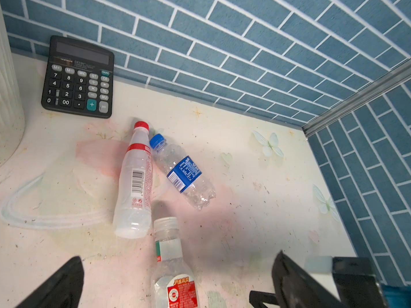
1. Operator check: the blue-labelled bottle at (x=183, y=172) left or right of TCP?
right
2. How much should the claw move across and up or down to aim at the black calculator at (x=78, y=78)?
left 18.9 centimetres, then up 3.7 centimetres
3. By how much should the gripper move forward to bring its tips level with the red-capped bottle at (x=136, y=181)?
19.3 centimetres
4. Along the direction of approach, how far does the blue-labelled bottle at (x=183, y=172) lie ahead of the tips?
23.7 centimetres
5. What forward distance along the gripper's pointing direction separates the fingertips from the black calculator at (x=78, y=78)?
34.1 centimetres
